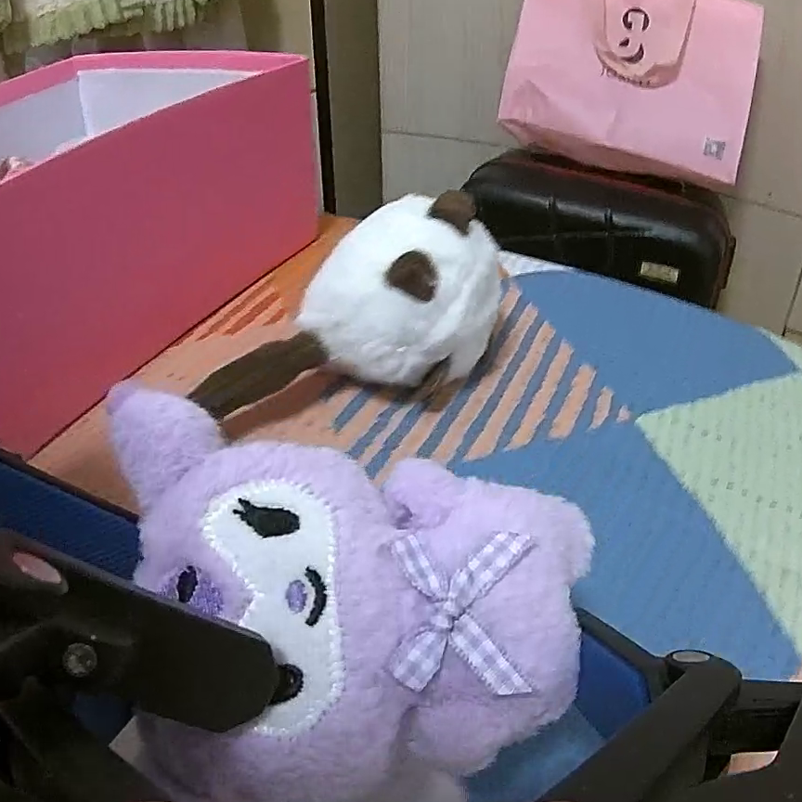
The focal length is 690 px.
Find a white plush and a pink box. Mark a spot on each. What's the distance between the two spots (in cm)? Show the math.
White plush: at (377, 333), depth ≈ 25.3 cm
Pink box: at (171, 187), depth ≈ 27.6 cm
Offset in the image plane ≈ 11.4 cm
Depth offset = 27.6 - 25.3 = 2.3 cm
Total distance = sqrt(offset in the image plane^2 + depth offset^2) = sqrt(11.4^2 + 2.3^2) = 11.6 cm
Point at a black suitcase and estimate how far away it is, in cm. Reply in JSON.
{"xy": [655, 233], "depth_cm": 74.5}
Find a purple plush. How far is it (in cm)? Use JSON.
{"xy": [413, 601], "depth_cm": 11.8}
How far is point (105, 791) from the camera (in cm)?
6.0
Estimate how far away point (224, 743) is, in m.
0.111
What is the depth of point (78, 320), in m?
0.262
